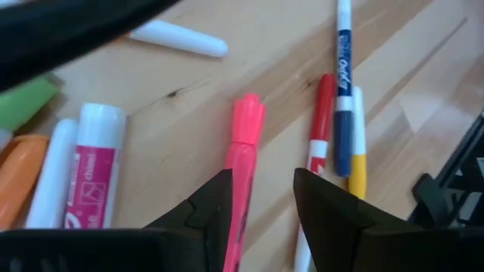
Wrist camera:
> Gripper pointing at the pink marker seen at (249,112) with under 0.01 meters of offset from its axis?
No.
> Tell me how the hand must move, in its own frame, to be at the blue marker seen at (343,115). (Unit: m)
Right 0.060 meters / up 0.012 meters / forward 0.070 meters.
> What's the depth to the pink marker seen at (249,112), in m?
0.132 meters.
